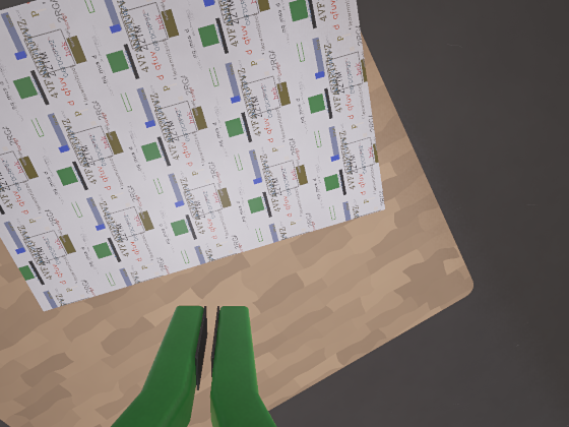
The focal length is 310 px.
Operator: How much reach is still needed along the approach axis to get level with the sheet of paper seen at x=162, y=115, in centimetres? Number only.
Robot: 14.1
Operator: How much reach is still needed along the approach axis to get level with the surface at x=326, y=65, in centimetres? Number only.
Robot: 15.4
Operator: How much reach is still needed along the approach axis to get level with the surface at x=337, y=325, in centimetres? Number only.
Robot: 15.5
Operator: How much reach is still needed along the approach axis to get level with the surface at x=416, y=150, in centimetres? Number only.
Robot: 16.3
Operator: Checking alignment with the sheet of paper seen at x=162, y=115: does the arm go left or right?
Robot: left
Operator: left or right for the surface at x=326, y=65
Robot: right
